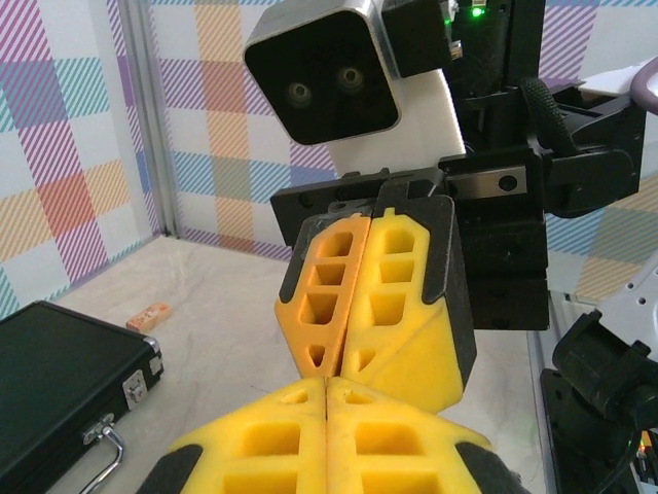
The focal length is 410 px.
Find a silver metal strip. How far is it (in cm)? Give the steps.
Pixel: (142, 62)
Opposite edges: (138, 120), (164, 115)
Size in the image = √((164 - 138)² + (120 - 115)²) = 26 px
True size ≈ 4.9 cm
Distance from the camera = focal length · true size / size in the image = 410 · 4.9 / 26 = 77.3 cm
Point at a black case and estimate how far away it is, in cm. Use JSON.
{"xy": [67, 362], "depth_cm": 43.4}
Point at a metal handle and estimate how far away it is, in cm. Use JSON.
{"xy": [108, 432], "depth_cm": 40.6}
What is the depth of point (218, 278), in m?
0.71
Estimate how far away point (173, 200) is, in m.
0.88
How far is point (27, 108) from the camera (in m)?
0.59
